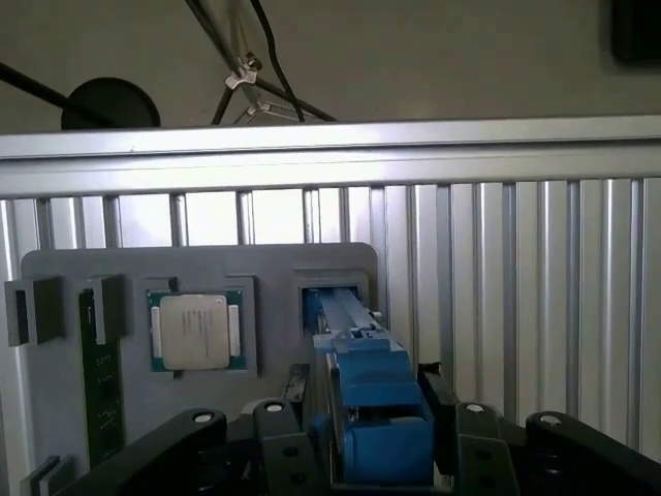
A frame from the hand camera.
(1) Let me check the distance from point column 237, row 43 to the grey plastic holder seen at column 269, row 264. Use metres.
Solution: Around 0.967 m, point to point.
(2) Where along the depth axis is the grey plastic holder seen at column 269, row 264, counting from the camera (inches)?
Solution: Maybe 9.2 in.
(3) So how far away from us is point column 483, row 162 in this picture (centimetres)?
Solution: I'd say 24.3 cm.
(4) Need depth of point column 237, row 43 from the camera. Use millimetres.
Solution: Estimated at 1017 mm.
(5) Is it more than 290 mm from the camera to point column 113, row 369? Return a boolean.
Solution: False
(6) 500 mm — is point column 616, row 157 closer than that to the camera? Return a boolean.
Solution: True
